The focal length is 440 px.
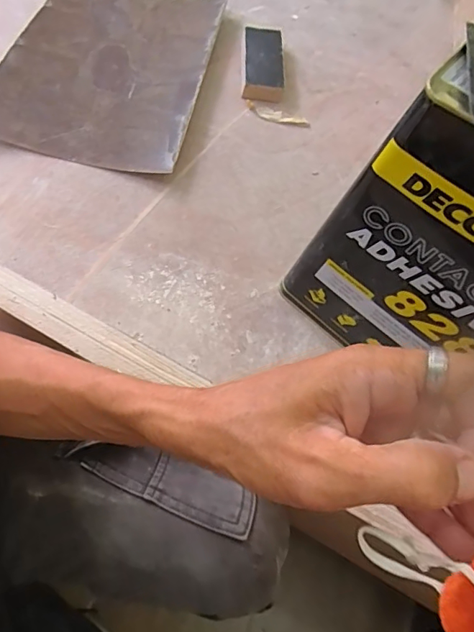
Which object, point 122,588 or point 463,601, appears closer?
point 463,601

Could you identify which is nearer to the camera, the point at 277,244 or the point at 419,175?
the point at 419,175

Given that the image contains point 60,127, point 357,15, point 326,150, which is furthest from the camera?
point 357,15

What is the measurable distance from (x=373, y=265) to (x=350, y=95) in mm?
409

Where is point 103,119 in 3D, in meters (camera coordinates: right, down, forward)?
(-0.170, -0.246, 0.497)

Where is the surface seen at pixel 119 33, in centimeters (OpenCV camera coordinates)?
(-17.4, -40.8, 56.6)

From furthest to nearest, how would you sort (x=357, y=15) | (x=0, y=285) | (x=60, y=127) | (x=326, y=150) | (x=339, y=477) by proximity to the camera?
(x=357, y=15), (x=326, y=150), (x=60, y=127), (x=0, y=285), (x=339, y=477)

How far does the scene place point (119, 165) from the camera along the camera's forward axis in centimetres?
47.0

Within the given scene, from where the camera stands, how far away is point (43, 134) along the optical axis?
46.1 centimetres

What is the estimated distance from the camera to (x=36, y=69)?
1.624 feet

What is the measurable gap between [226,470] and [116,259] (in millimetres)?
290

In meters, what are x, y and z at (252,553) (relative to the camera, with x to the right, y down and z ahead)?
(0.003, 0.162, 0.328)

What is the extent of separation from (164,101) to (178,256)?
0.742ft

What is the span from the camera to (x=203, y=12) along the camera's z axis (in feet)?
1.985

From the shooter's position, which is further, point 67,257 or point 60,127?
point 60,127

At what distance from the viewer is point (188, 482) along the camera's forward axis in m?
0.348

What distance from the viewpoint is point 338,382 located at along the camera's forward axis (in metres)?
0.192

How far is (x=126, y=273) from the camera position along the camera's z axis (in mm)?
425

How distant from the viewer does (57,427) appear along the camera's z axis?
27.2cm

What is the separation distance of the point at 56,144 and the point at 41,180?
0.172 feet

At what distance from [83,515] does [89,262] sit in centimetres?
22.9

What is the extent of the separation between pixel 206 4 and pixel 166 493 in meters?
0.664

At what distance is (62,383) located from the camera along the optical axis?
0.253m
